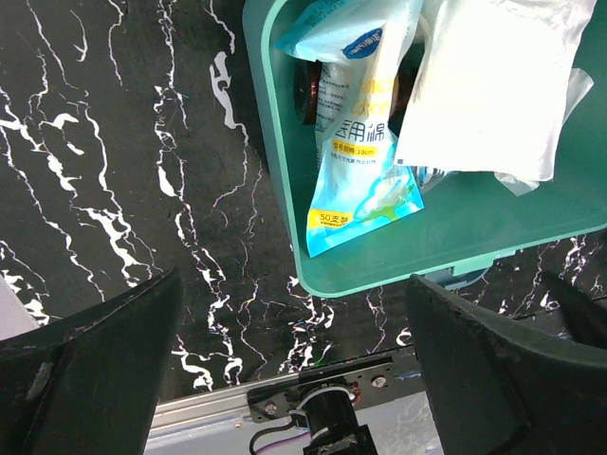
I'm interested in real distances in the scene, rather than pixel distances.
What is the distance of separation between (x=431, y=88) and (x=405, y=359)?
406mm

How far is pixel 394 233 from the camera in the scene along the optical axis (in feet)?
0.82

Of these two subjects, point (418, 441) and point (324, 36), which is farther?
point (418, 441)

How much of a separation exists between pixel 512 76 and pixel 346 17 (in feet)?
0.31

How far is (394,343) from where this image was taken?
1.561 ft

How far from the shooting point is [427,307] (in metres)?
0.12

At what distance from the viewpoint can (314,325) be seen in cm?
42.1

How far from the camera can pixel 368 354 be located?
19.05 inches

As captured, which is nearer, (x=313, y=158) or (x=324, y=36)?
(x=324, y=36)

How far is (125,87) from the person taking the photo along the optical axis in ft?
0.80

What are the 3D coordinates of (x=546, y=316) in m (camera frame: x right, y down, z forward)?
(0.354, 0.121, 0.520)

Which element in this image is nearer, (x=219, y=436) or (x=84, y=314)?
(x=84, y=314)

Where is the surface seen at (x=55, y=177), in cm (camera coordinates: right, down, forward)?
(-17.4, -3.8, 26.6)

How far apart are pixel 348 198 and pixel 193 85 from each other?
0.434 feet

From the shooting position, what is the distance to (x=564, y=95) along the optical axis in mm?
198

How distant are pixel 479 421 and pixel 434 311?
3.4cm

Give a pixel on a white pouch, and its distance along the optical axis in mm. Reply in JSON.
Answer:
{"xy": [493, 85], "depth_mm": 196}

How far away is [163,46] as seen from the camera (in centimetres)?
23.4
